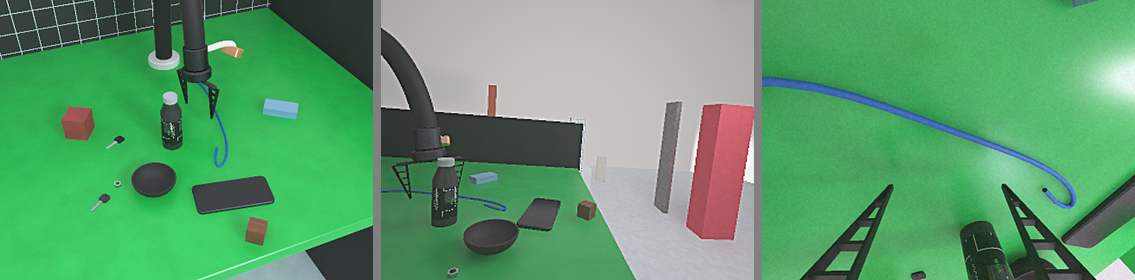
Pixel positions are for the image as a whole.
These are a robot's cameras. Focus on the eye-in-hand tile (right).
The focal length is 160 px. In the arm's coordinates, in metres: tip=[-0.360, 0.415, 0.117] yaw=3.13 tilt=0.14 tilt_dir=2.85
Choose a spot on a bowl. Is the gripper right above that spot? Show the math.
Bowl: at (1026, 267)
Going straight down, the gripper lands at: (944, 172)
Gap right in the image ≈ 0.118 m
Gap up in the image ≈ -0.176 m
Image right, in the arm's axes = (cos(yaw), sin(yaw)) = (cos(3.13), sin(3.13)) = (-1.000, 0.012)
Image up, in the arm's axes = (-sin(yaw), cos(yaw)) = (-0.012, -1.000)
Move = gap right · image right + gap up · image up = 0.118 · (-1.000, 0.012) + (-0.176) · (-0.012, -1.000) = (-0.116, 0.177) m
New position = tip + move = (-0.360, 0.415) + (-0.116, 0.177) = (-0.476, 0.592) m
Length of the move = √((-0.116)² + 0.177²) = 0.212 m
Lined up (within 0.02 m)? 0.212 ≥ 0.02, so no
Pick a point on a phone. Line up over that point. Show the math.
Phone: at (1104, 218)
Going straight down, the gripper lands at: (944, 172)
Gap right in the image ≈ 0.228 m
Gap up in the image ≈ -0.104 m
Image right, in the arm's axes = (cos(yaw), sin(yaw)) = (cos(3.13), sin(3.13)) = (-1.000, 0.012)
Image up, in the arm's axes = (-sin(yaw), cos(yaw)) = (-0.012, -1.000)
Move = gap right · image right + gap up · image up = 0.228 · (-1.000, 0.012) + (-0.104) · (-0.012, -1.000) = (-0.227, 0.107) m
New position = tip + move = (-0.360, 0.415) + (-0.227, 0.107) = (-0.587, 0.522) m
Length of the move = √((-0.227)² + 0.107²) = 0.251 m
Lined up before the move (within 0.02 m)? 0.251 ≥ 0.02, so no
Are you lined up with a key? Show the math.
Key: at (918, 275)
Going straight down, the gripper lands at: (944, 172)
Gap right in the image ≈ -0.043 m
Gap up in the image ≈ -0.195 m
Image right, in the arm's axes = (cos(yaw), sin(yaw)) = (cos(3.13), sin(3.13)) = (-1.000, 0.012)
Image up, in the arm's axes = (-sin(yaw), cos(yaw)) = (-0.012, -1.000)
Move = gap right · image right + gap up · image up = -0.043 · (-1.000, 0.012) + (-0.195) · (-0.012, -1.000) = (0.045, 0.194) m
New position = tip + move = (-0.360, 0.415) + (0.045, 0.194) = (-0.315, 0.609) m
Length of the move = √(0.045² + 0.194²) = 0.199 m
Lined up (within 0.02 m)? 0.199 ≥ 0.02, so no
